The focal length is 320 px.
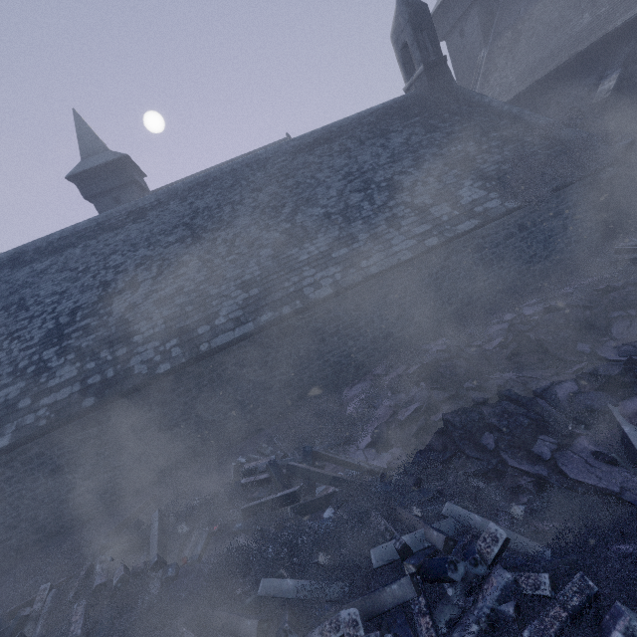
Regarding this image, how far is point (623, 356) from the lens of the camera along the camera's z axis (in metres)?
5.38

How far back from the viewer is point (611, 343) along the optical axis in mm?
5895

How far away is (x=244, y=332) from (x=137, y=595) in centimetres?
555

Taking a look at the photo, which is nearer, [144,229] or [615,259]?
[615,259]

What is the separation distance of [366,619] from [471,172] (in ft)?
41.2

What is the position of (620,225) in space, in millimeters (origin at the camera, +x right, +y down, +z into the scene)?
(10233, -3152, 10789)

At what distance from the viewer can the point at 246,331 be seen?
8.80m

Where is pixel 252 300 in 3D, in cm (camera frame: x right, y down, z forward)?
(-196, -55, 945)

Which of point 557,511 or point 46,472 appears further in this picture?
point 46,472

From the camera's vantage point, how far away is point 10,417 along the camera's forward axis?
8.37 metres

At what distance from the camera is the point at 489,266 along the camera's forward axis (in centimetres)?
1032

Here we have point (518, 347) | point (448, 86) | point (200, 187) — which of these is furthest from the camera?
point (448, 86)

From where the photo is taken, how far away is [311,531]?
4.84m

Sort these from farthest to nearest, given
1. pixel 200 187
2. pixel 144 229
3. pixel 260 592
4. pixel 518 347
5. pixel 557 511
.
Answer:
pixel 200 187
pixel 144 229
pixel 518 347
pixel 260 592
pixel 557 511

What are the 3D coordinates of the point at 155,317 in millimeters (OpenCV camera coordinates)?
(-4918, -45, 9625)

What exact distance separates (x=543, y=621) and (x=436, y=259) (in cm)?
854

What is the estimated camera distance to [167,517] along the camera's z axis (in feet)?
22.1

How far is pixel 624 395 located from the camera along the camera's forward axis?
4719 mm

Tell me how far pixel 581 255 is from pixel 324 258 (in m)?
8.84

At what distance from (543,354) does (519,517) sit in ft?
11.7

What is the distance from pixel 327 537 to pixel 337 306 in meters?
5.95

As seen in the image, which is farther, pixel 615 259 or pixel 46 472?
pixel 615 259

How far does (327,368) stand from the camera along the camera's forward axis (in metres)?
9.60
